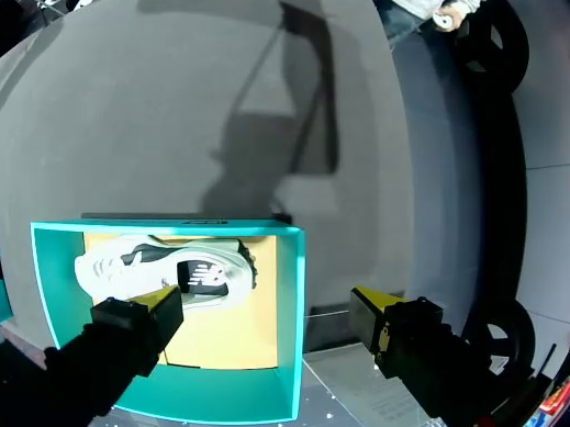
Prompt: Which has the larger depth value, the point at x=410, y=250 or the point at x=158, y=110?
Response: The point at x=410, y=250

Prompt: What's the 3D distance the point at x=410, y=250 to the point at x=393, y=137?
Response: Approx. 9.2 in

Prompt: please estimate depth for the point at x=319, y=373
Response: Approx. 11.8 in

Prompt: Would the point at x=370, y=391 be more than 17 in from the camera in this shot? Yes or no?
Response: No

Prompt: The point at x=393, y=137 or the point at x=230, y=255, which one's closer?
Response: The point at x=230, y=255

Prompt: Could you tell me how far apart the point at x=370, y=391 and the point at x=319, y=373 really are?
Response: Approx. 4.4 in

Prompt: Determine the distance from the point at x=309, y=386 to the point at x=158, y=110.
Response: Approx. 24.2 in

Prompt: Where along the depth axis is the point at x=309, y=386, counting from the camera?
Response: Approx. 15.4 in

